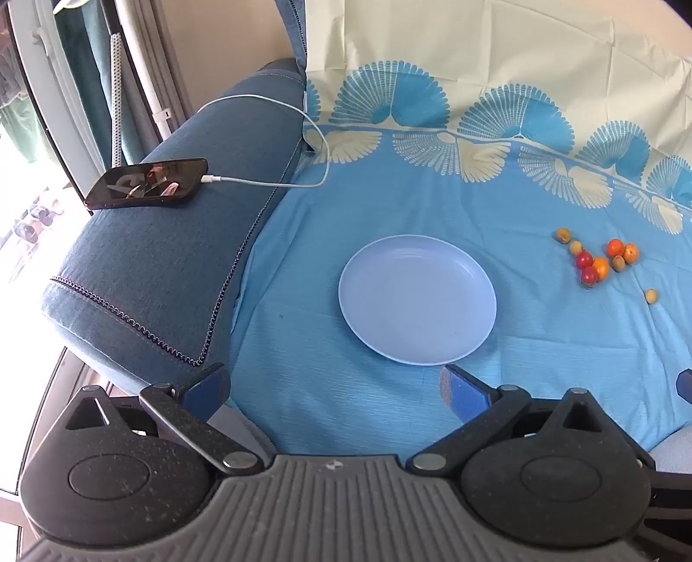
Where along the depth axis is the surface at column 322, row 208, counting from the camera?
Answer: I'd say 52.0 cm.
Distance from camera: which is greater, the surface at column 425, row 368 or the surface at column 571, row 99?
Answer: The surface at column 571, row 99 is further away.
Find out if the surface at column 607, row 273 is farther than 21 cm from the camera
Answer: yes
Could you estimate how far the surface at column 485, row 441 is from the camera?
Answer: 6.6 cm, roughly.
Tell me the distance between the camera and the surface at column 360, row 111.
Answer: 62.6 cm from the camera.
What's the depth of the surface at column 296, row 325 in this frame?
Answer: Estimated at 38.4 cm.
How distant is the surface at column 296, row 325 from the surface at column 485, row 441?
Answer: It comes to 33.0 cm.
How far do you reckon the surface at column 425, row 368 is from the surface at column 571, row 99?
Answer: That's roughly 68.2 cm.
